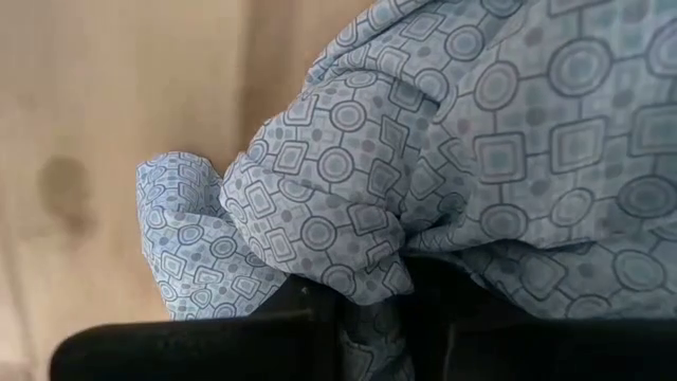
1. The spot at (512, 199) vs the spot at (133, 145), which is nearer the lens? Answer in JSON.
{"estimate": "spot at (512, 199)"}
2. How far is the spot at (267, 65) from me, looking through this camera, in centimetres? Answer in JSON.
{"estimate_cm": 9.0}
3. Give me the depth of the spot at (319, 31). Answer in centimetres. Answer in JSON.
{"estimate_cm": 8.6}
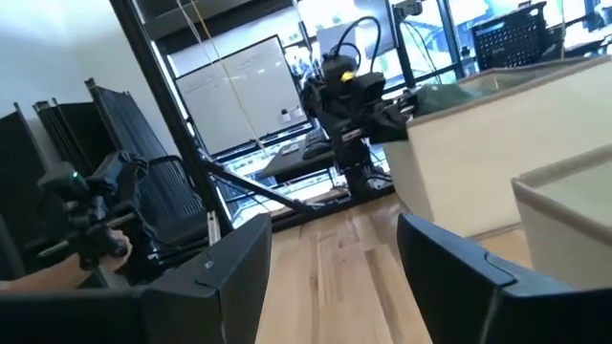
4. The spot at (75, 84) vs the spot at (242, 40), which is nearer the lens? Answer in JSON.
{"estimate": "spot at (75, 84)"}
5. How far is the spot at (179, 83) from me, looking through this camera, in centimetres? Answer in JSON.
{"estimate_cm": 351.1}
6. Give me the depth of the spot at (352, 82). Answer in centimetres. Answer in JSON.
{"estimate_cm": 56.7}
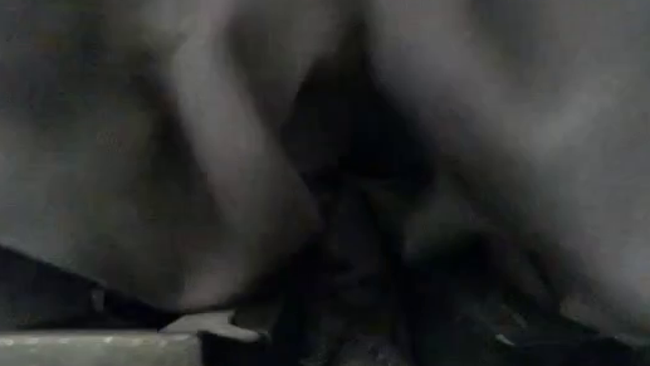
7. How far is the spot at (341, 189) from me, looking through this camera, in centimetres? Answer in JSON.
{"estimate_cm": 9.0}
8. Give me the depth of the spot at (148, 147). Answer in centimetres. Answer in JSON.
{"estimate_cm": 7.2}
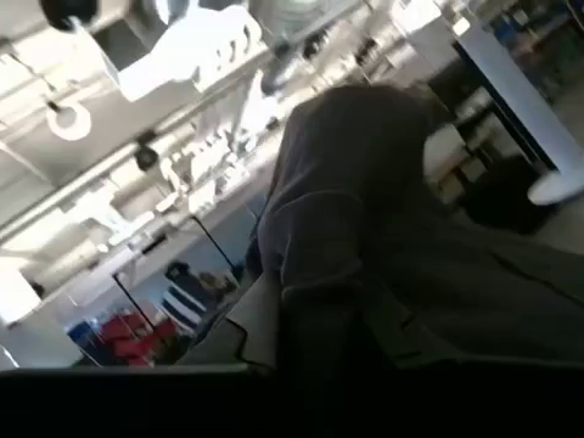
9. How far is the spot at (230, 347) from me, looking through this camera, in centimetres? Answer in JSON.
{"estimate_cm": 6.3}
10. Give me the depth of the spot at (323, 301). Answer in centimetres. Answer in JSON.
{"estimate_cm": 8.4}
